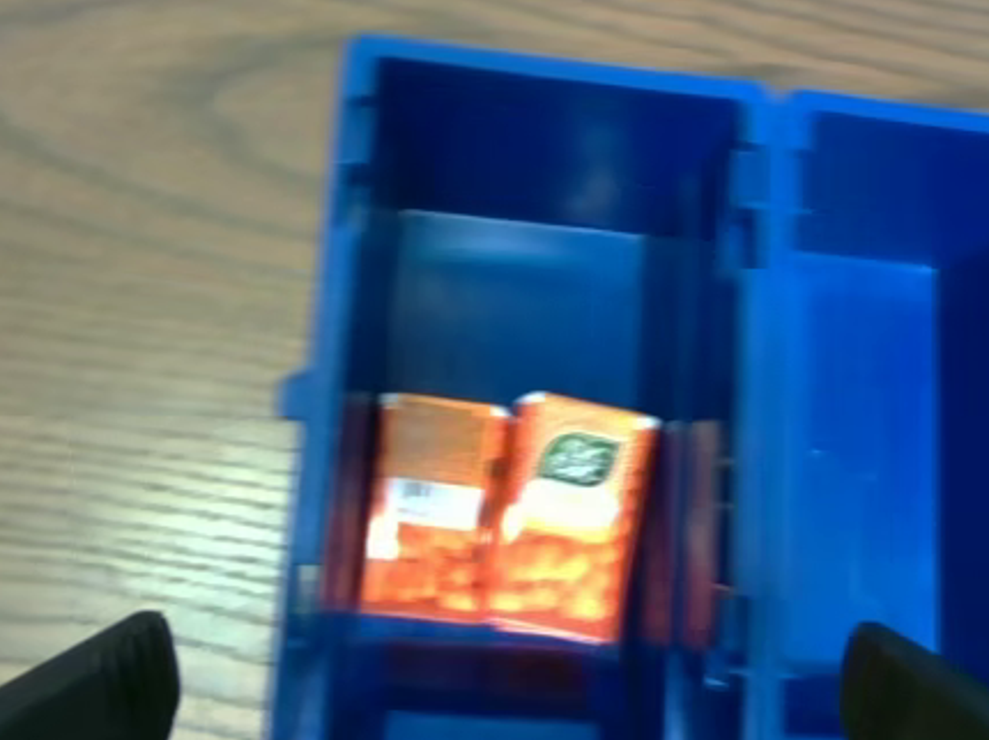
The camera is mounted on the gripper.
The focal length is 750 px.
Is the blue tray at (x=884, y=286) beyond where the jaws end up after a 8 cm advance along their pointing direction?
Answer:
yes
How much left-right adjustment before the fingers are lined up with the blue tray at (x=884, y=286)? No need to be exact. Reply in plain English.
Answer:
I need to move sideways to line up with the blue tray at (x=884, y=286), and the move is 5 in right.
